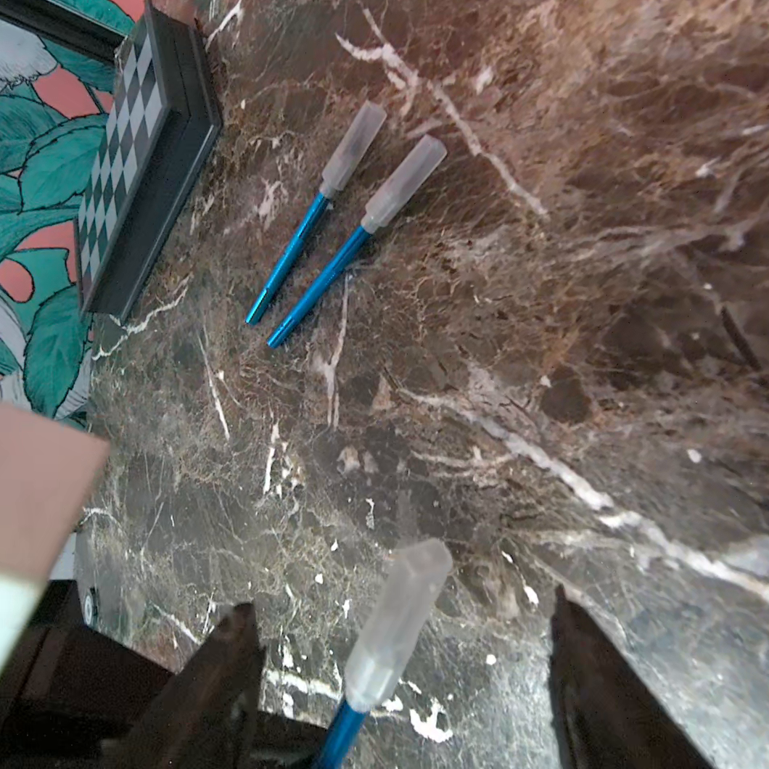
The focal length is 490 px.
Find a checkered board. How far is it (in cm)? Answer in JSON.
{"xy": [167, 117], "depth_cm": 34.2}
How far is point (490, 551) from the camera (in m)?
0.171
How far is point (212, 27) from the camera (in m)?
0.381
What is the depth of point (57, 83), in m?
0.596
